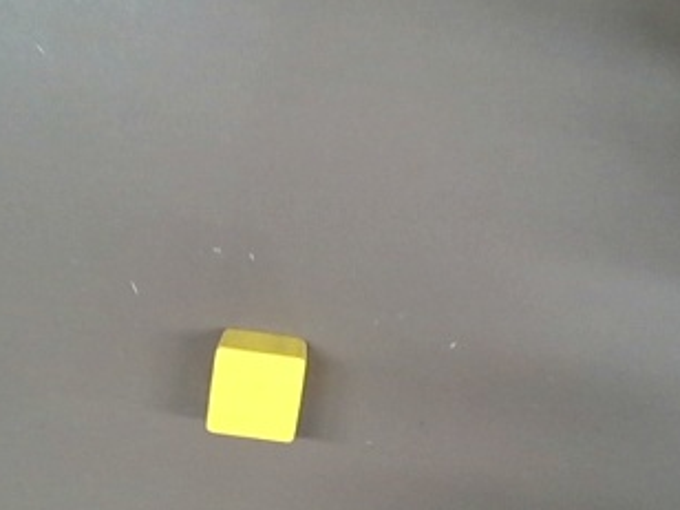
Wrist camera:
[INFO] depth reading for the surface at [630, 60] (m): 0.489
[INFO] line length the surface at [400, 352] to the surface at [319, 199] (m): 0.103
[INFO] camera-to-surface at [438, 199] distance (m): 0.498
[INFO] the surface at [319, 215] camera depth (m): 0.497
[INFO] depth to the surface at [676, 98] (m): 0.493
[INFO] the surface at [400, 352] depth from viewpoint (m): 0.510
